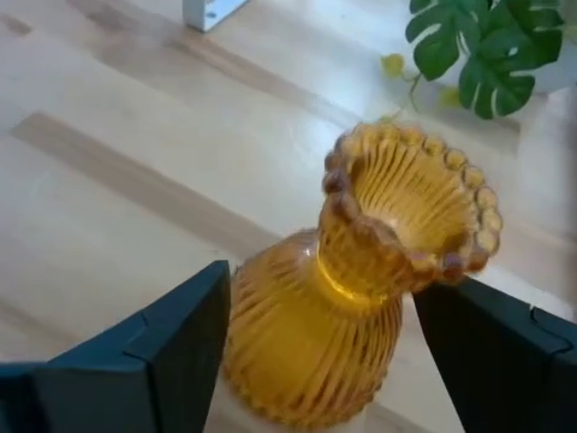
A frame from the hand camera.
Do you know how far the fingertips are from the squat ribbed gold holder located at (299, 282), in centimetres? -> 1.2 cm
